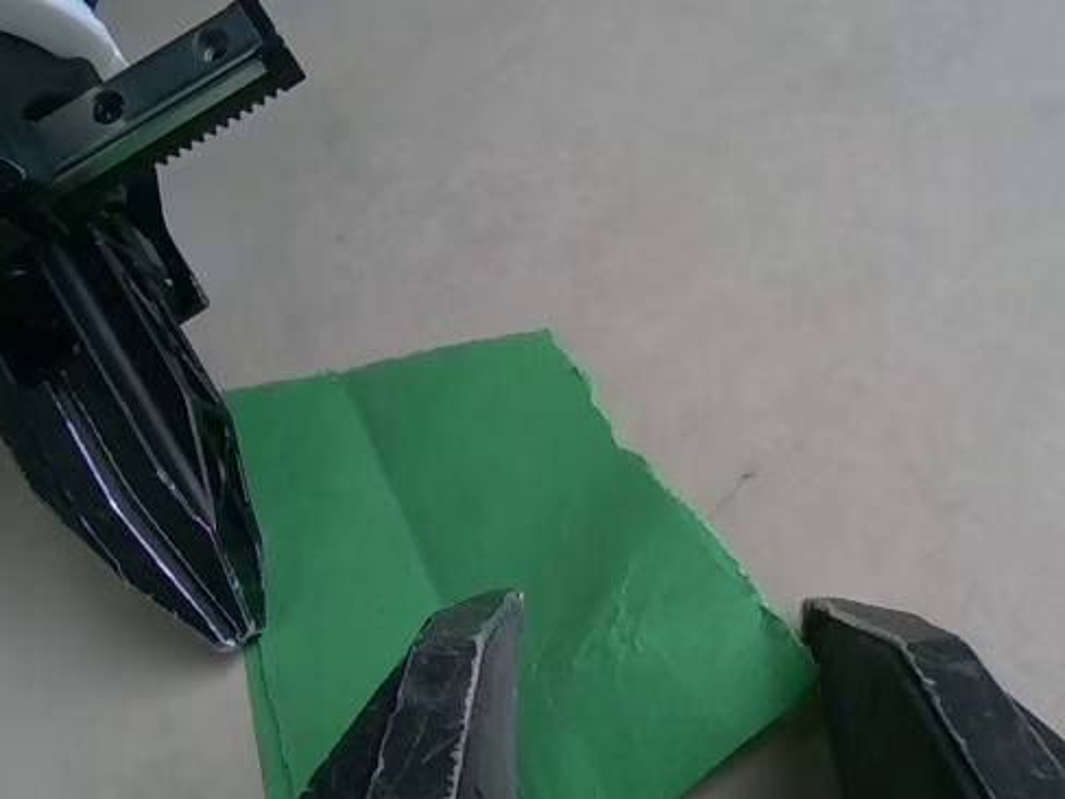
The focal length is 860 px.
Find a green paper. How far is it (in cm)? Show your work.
Position in the image: (433, 479)
Opposite edges: (262, 759), (633, 454)
Apparent span = √((633 - 262)² + (759 - 454)²) = 480 px
True span ≈ 7.7 cm
Distance = focal length · true span / apparent span = 860 · 7.7 / 480 = 13.8 cm
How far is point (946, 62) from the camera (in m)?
0.156
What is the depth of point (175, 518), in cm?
14.1
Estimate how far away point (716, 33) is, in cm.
18.9
